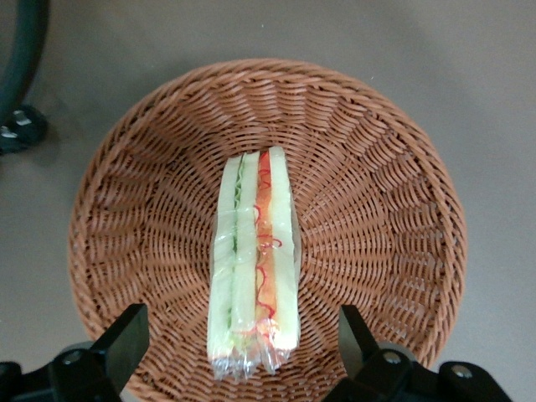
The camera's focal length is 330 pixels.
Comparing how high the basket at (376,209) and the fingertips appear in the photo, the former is higher.
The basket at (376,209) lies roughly 157 millimetres from the fingertips.
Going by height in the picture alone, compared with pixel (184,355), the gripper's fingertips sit higher.
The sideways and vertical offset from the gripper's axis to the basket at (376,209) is 102 millimetres to the right and 30 millimetres up.
